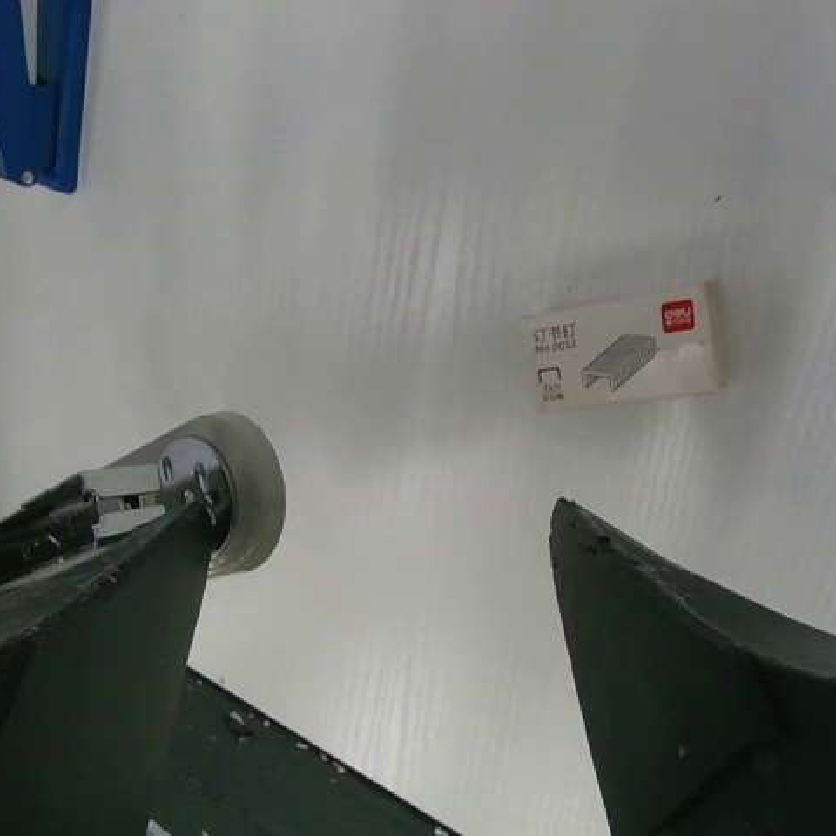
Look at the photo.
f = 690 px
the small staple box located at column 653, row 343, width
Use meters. That'd be about 0.029 meters.
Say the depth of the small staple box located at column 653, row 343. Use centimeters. I'd estimate 18.9 centimeters.
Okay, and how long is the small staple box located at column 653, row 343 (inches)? Probably 2.0 inches.
